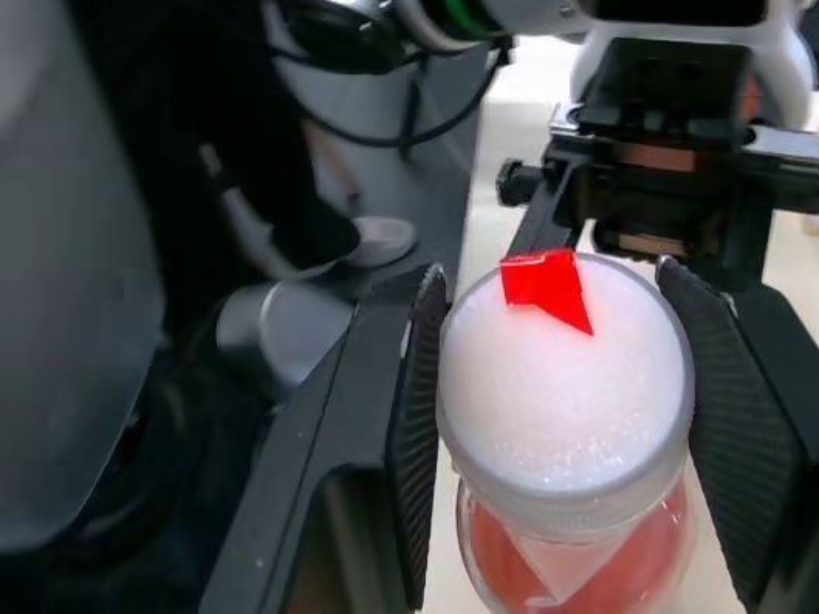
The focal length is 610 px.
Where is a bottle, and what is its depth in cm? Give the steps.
Pixel: (562, 419)
Edge pixels: (442, 434), (686, 432)
Span in pixels = √((686 − 442)² + (434 − 432)²) = 244 px
Physical span ≈ 3.3 cm
Distance = focal length × physical span ÷ span in pixels = 610 × 3.3 ÷ 244 = 8.2 cm
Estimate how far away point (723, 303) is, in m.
0.078
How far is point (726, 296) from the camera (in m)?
0.079
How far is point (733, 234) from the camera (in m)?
0.138
